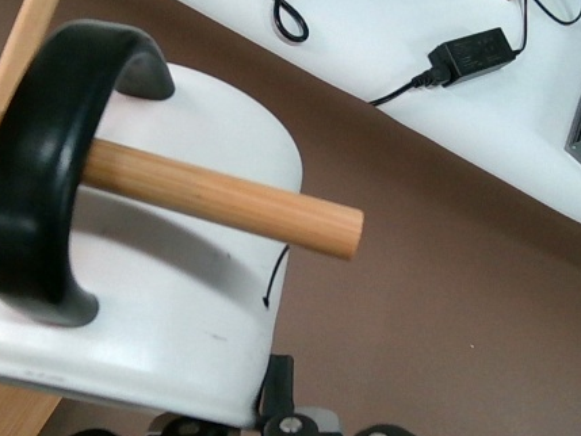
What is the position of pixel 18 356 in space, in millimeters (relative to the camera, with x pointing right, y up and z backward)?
(-54, -28, -105)

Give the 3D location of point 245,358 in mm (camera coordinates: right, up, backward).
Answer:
(-11, -34, -131)

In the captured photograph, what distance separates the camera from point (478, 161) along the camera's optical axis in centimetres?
60.9

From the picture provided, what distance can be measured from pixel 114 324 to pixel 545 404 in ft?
1.81

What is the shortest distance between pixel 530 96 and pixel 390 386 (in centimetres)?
43.5

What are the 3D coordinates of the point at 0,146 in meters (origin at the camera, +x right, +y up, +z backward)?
(-0.046, 0.011, -0.082)

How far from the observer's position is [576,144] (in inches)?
26.43

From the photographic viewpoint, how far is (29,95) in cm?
8.4

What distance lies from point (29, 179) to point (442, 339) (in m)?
0.48

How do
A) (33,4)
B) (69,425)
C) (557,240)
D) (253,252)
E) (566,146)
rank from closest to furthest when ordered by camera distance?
(253,252) < (33,4) < (69,425) < (557,240) < (566,146)

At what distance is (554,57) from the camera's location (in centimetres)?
72.3

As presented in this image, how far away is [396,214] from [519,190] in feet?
0.60

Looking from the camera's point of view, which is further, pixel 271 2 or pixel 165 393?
pixel 271 2

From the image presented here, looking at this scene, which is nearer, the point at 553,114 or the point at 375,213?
the point at 375,213

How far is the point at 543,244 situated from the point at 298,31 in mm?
365

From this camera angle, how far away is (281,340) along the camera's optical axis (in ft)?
1.44

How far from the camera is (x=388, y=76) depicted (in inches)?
22.85

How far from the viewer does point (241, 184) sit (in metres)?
0.10

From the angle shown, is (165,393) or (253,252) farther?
(253,252)

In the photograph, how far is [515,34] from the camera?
0.70 meters

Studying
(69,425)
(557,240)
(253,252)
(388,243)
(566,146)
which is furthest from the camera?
(566,146)

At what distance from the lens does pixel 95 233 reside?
0.381 feet

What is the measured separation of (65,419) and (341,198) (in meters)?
0.29
